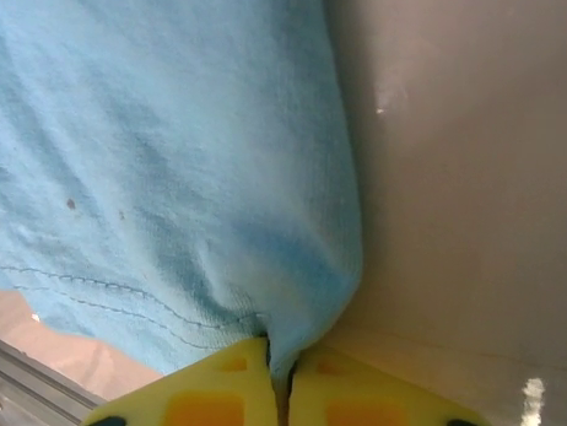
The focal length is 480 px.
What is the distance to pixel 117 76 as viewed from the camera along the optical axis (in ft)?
0.26

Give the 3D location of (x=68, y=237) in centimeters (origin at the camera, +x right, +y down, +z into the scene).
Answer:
(-5.0, 0.6, 11.2)

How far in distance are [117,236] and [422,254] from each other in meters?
0.06

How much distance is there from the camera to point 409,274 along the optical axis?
0.236ft

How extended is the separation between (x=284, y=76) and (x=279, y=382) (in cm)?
4.6

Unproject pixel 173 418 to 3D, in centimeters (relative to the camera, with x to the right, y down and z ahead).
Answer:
(-1.5, 2.9, 6.8)

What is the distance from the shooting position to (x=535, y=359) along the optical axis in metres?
0.07

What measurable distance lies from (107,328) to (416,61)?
0.329 ft

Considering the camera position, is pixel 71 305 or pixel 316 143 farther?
pixel 71 305

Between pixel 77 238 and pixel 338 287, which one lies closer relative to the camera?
pixel 338 287

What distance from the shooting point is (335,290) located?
0.252 feet

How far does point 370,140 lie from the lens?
0.06 metres

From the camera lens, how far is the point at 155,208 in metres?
0.09

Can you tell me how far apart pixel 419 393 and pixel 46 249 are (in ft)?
0.31

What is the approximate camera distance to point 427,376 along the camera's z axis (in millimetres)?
82

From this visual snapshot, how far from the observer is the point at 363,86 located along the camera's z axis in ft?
0.19

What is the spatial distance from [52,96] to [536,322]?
0.09m

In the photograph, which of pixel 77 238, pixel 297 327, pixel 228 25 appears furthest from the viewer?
pixel 77 238

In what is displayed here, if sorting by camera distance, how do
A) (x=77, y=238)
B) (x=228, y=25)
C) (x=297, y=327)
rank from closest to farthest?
(x=228, y=25) → (x=297, y=327) → (x=77, y=238)

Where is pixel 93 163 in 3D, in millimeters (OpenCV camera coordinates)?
(-37, -9, 92)

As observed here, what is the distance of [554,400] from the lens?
7.1 cm
